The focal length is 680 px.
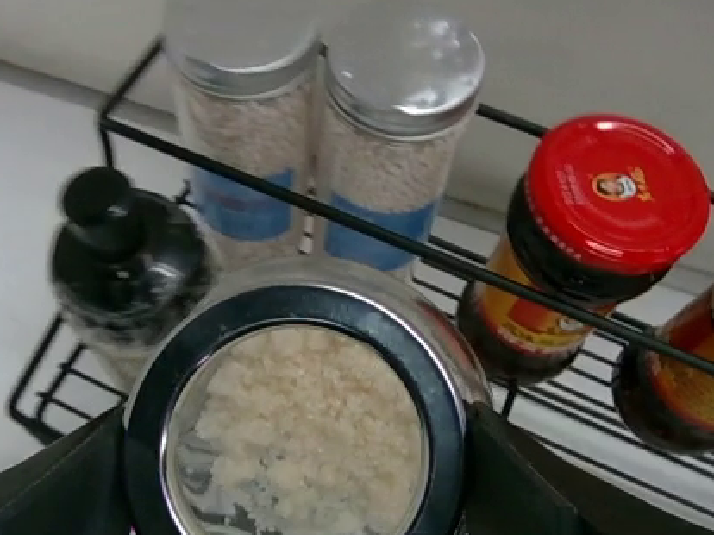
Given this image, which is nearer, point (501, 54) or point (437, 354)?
point (437, 354)

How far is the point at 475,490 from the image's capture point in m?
0.132

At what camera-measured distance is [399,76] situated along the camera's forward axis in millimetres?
250

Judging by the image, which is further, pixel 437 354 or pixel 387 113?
pixel 387 113

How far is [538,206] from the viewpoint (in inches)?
9.83

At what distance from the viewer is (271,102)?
25.9 cm

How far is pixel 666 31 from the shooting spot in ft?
1.379

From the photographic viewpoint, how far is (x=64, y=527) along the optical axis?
0.327 feet

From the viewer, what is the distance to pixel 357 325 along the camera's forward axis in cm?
13.4

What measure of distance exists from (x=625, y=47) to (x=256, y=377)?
386 millimetres

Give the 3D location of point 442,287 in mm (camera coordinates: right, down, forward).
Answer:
(65, 16, 530)

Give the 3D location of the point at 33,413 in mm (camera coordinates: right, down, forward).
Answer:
(-223, 100, 451)

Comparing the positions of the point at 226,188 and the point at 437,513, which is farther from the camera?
the point at 226,188

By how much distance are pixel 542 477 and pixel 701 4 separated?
387 mm

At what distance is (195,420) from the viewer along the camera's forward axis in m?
0.132

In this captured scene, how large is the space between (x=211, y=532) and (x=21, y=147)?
0.532m

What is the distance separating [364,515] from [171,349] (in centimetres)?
5.0

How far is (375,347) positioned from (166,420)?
0.141 ft

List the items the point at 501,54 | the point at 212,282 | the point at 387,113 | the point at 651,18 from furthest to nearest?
the point at 501,54 > the point at 651,18 > the point at 212,282 > the point at 387,113

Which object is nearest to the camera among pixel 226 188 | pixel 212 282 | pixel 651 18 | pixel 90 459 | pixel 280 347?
pixel 90 459

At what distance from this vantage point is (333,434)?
13.0cm

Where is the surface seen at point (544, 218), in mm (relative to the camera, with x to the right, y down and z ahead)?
(66, -17, 249)

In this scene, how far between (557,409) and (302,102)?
325 millimetres
